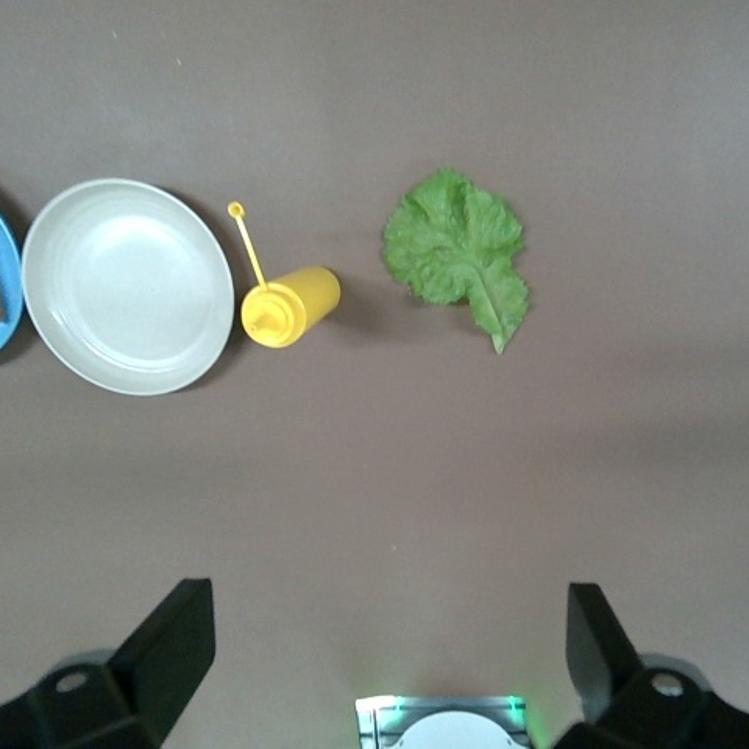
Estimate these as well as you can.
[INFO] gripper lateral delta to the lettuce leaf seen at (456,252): 33 mm to the right.
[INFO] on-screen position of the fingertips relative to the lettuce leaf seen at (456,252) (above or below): Below.
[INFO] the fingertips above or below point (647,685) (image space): Above.
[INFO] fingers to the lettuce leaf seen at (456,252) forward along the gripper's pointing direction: 397 mm.
